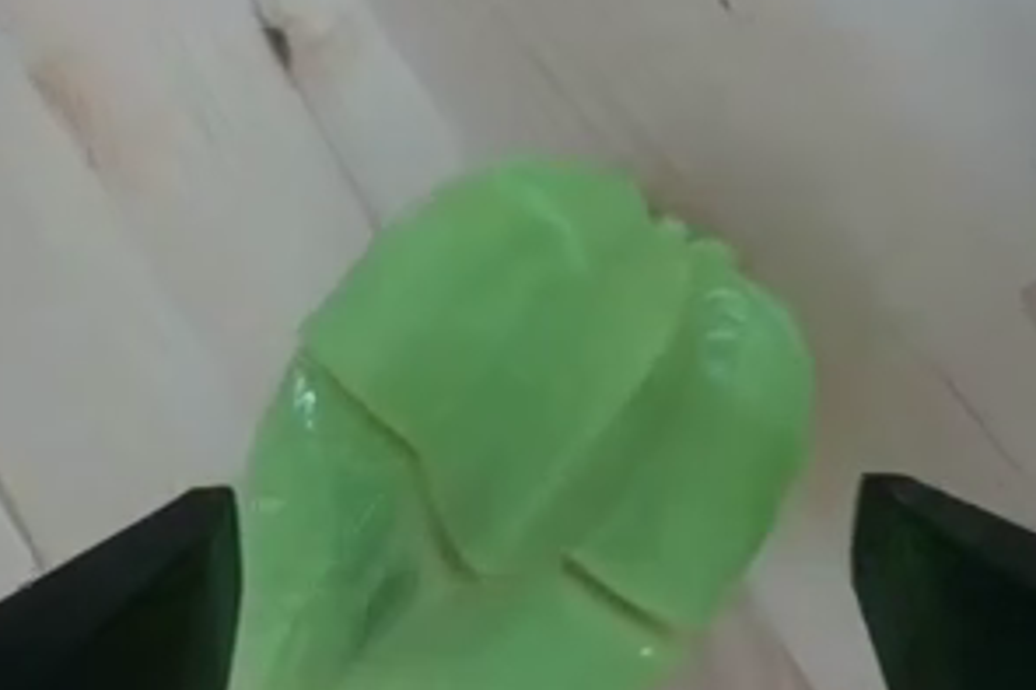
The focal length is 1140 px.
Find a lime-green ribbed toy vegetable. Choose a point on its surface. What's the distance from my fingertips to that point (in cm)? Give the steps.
Where the fingertips would meet: at (540, 533), depth ≈ 11.0 cm
Lime-green ribbed toy vegetable: at (530, 446), depth ≈ 11.3 cm
Forward = object depth - fingertip depth = 11.3 - 11.0 = 0.3 cm
Right of the fingertips ≈ -0.1 cm
Down from the fingertips ≈ -0.8 cm
Total distance = sqrt(forward^2 + right^2 + down^2) = sqrt(0.3^2 + (-0.1)^2 + (-0.8)^2) = 0.9 cm
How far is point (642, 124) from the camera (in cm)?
13.6
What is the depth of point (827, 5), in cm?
12.8
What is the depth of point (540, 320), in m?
0.114
